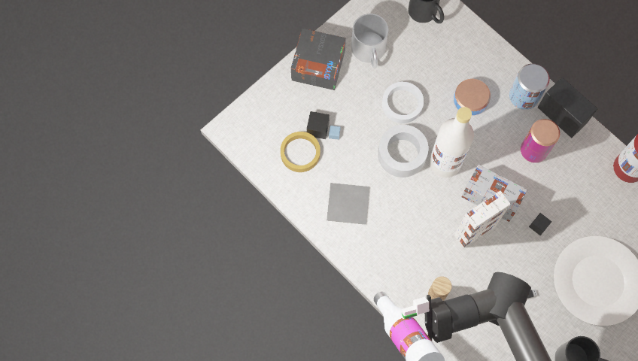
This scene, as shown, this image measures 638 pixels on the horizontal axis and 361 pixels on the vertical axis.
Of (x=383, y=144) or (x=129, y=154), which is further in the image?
(x=129, y=154)

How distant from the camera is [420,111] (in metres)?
2.213

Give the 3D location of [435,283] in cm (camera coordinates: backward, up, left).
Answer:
(-200.5, -22.5, -25.5)

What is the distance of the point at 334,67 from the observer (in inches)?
85.97

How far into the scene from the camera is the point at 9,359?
9.068 ft

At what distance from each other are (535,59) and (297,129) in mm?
1198

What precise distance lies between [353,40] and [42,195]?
1259 mm

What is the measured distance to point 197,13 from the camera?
123.35 inches

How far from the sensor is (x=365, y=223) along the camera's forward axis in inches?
83.94

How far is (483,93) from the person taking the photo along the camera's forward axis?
7.229 feet

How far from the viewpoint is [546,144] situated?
81.54 inches

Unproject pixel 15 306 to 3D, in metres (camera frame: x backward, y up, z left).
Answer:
(-2.814, -0.385, 0.927)

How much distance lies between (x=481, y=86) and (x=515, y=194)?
0.957 feet

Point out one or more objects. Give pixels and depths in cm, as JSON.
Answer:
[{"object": "box", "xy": [317, 59], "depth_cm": 219.1}, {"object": "block", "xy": [318, 125], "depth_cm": 216.5}]

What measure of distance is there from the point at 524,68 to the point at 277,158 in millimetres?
614

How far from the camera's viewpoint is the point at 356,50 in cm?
223.7

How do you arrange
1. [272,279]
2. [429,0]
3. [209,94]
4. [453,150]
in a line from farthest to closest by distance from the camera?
[209,94], [272,279], [429,0], [453,150]

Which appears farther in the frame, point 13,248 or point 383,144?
point 13,248
